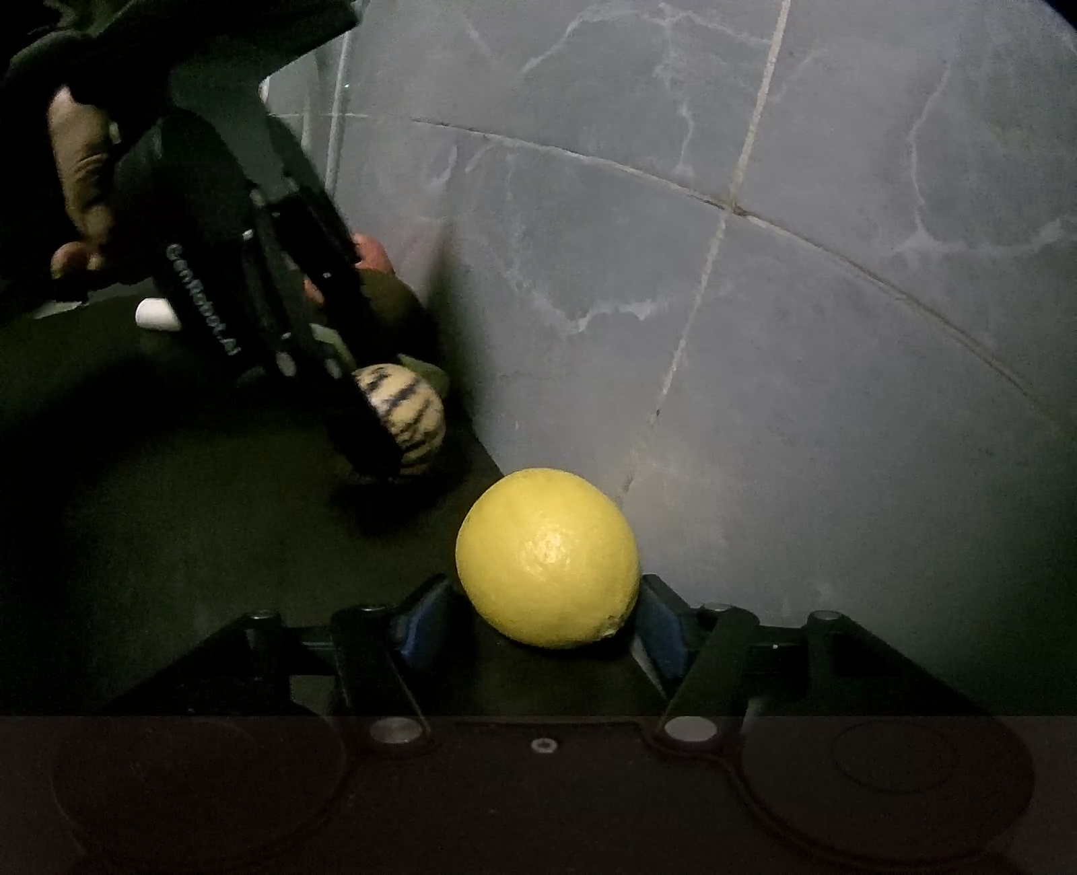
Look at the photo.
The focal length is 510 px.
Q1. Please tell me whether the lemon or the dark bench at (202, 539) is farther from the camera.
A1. the dark bench

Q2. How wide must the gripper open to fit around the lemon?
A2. 57 millimeters

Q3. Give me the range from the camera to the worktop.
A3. 162 millimeters

